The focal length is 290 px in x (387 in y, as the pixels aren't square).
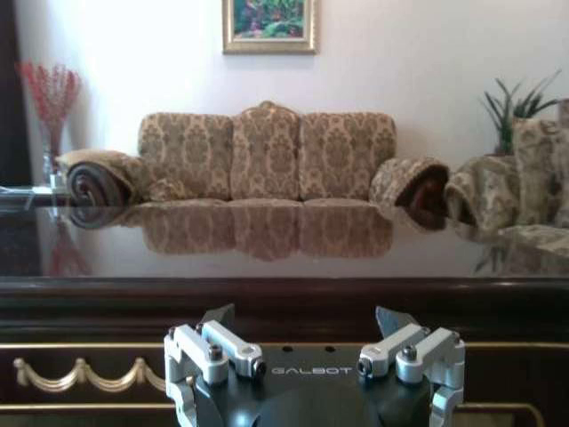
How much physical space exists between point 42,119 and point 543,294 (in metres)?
3.203

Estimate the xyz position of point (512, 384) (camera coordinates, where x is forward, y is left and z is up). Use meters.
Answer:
(0.561, -0.443, -0.246)

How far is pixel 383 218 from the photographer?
3.402ft

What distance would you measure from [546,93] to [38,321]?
350.5 cm

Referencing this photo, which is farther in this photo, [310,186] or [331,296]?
[310,186]

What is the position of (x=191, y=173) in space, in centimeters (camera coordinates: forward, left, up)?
(226.5, 74.5, 25.6)

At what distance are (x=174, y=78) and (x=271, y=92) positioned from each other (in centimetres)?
86.7

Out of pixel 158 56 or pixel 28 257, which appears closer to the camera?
pixel 28 257

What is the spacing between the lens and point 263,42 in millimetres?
2506

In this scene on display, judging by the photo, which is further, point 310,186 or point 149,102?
point 149,102

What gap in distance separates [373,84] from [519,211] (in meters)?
1.539

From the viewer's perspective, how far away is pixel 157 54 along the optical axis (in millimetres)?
2549

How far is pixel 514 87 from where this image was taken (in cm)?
251.5

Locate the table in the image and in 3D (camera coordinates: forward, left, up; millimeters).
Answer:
[267, 298], at (510, 34, -107)

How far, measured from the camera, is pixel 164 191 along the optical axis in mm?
1881

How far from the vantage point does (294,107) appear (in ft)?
8.415

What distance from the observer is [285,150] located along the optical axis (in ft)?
7.515

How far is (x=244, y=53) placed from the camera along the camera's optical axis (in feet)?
8.304
